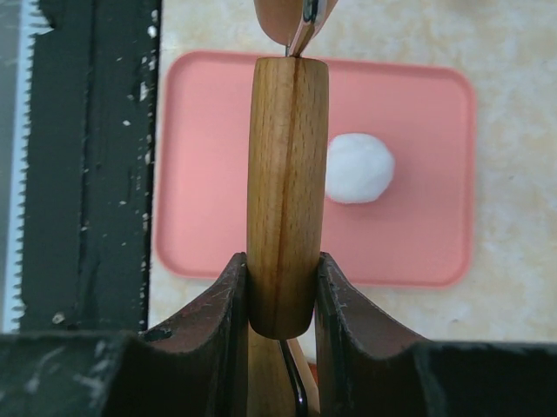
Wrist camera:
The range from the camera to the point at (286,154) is 107 millimetres.
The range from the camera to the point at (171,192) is 371 millimetres.
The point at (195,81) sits 377 millimetres from the camera.
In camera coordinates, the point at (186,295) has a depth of 368 millimetres.
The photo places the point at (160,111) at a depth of 376 millimetres.
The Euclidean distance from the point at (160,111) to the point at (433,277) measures 317 millimetres.
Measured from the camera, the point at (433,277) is 366 millimetres away.
